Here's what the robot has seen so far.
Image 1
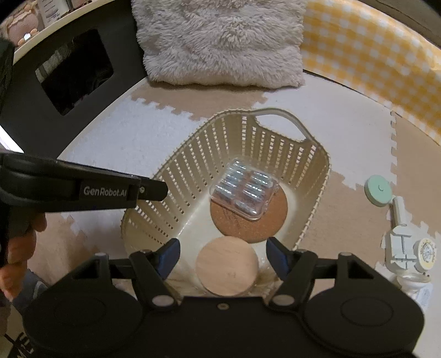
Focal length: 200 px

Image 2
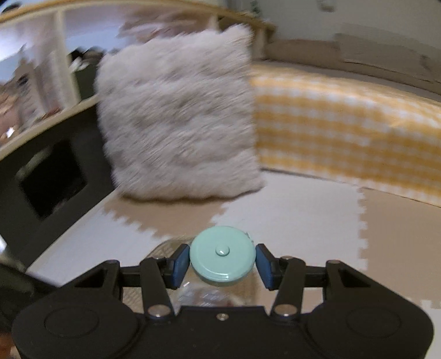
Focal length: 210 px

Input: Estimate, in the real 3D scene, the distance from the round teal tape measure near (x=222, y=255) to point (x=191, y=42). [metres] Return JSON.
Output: {"result_m": 0.411}
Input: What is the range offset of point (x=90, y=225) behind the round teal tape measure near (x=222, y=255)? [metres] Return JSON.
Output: {"result_m": 0.313}
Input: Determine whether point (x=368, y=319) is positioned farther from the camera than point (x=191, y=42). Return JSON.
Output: {"result": false}
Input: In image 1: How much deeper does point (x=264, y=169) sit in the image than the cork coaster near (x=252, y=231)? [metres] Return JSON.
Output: {"result_m": 0.036}
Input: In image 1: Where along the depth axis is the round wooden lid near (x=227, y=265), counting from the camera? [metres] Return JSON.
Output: {"result_m": 0.125}
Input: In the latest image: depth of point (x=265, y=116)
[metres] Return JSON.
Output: {"result_m": 0.462}
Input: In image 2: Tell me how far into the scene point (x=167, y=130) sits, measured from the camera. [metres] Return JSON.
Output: {"result_m": 0.404}
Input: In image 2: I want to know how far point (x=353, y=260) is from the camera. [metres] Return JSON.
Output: {"result_m": 0.285}
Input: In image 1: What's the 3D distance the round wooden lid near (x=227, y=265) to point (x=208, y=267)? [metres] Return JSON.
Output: {"result_m": 0.012}
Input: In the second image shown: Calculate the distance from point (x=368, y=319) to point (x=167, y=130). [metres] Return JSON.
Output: {"result_m": 0.413}
